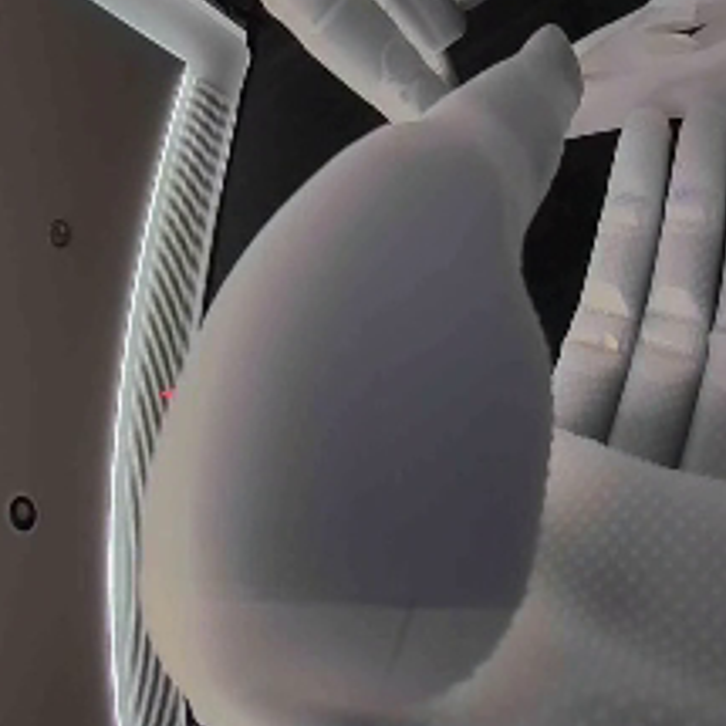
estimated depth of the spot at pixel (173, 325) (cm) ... 130
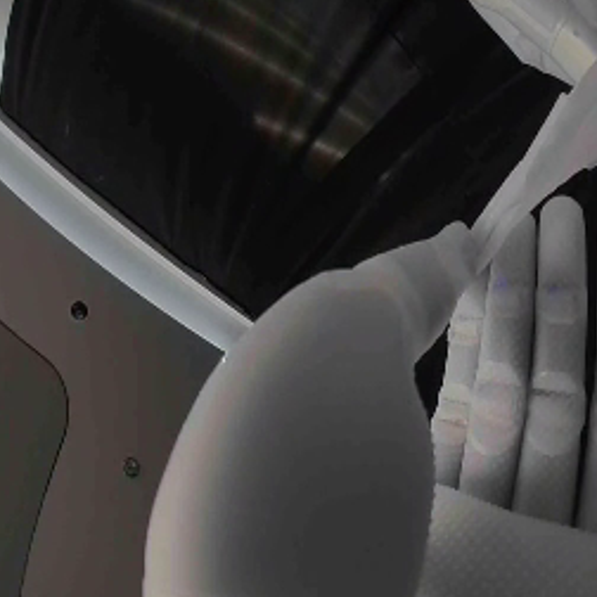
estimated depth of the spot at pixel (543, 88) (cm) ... 66
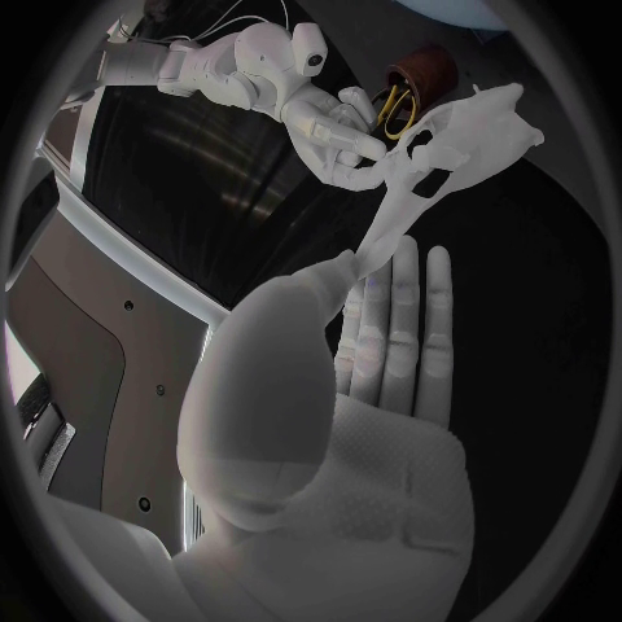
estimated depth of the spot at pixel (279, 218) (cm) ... 113
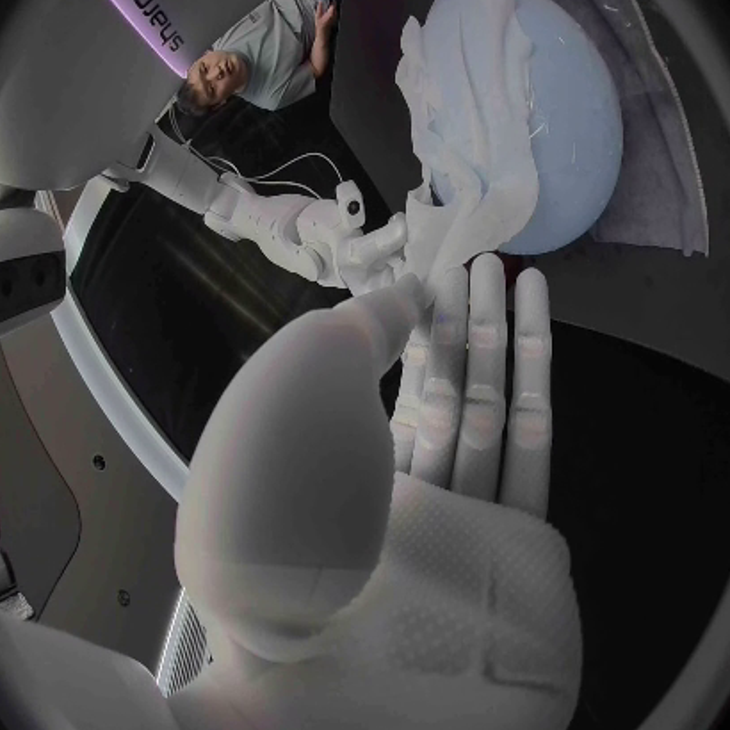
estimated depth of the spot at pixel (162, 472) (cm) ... 99
